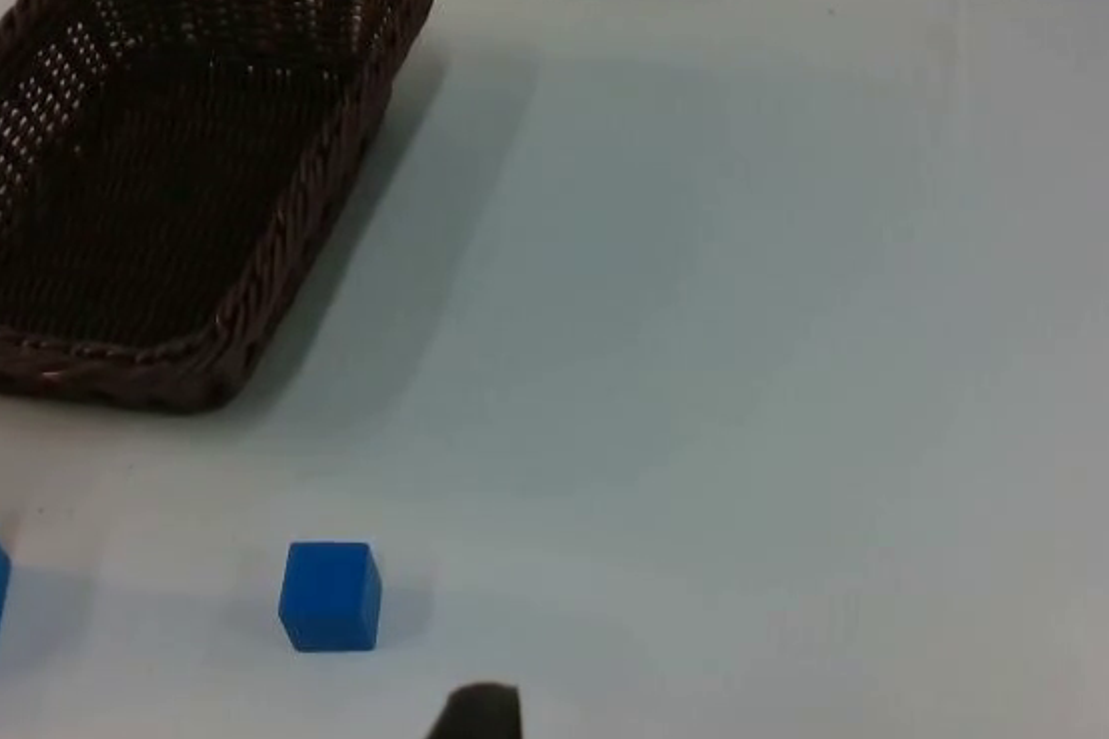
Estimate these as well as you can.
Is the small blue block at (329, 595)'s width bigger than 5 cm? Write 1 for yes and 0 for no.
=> 0
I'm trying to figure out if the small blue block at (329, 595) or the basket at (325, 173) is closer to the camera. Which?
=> the small blue block
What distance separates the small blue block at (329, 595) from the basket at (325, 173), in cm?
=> 19.2 cm
